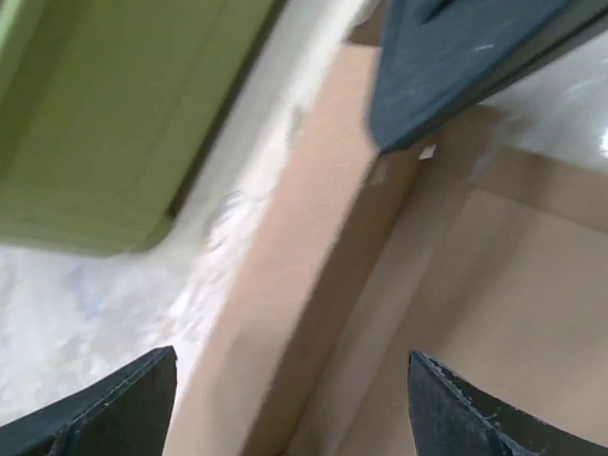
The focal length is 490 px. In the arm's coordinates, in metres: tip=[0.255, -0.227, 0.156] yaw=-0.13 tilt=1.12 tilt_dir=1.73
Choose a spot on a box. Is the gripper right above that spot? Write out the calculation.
Box: pixel (548, 275)
Spot straight below the gripper: (428, 367)
Gap right in the image ~ 0.065 m
Gap up in the image ~ 0.046 m
Image right, in the arm's axes = (cos(yaw), sin(yaw)) = (cos(-0.13), sin(-0.13)) = (0.992, -0.130)
Image up, in the arm's axes = (-sin(yaw), cos(yaw)) = (0.130, 0.992)
Move = gap right * image right + gap up * image up = 0.065 * (0.992, -0.130) + 0.046 * (0.130, 0.992) = (0.070, 0.037) m
New position = tip + move = (0.255, -0.227) + (0.070, 0.037) = (0.325, -0.190) m
Length of the move = sqrt(0.070**2 + 0.037**2) = 0.079 m
Lined up (within 0.02 m)? 0.079 >= 0.02, so no
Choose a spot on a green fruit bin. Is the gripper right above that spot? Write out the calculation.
Green fruit bin: pixel (102, 81)
Spot straight below the gripper: (428, 367)
Gap right in the image ~ -0.136 m
Gap up in the image ~ 0.152 m
Image right, in the arm's axes = (cos(yaw), sin(yaw)) = (cos(-0.13), sin(-0.13)) = (0.992, -0.130)
Image up, in the arm's axes = (-sin(yaw), cos(yaw)) = (0.130, 0.992)
Move = gap right * image right + gap up * image up = -0.136 * (0.992, -0.130) + 0.152 * (0.130, 0.992) = (-0.115, 0.168) m
New position = tip + move = (0.255, -0.227) + (-0.115, 0.168) = (0.140, -0.059) m
Length of the move = sqrt((-0.115)**2 + 0.168**2) = 0.204 m
Lined up (within 0.02 m)? 0.204 >= 0.02, so no
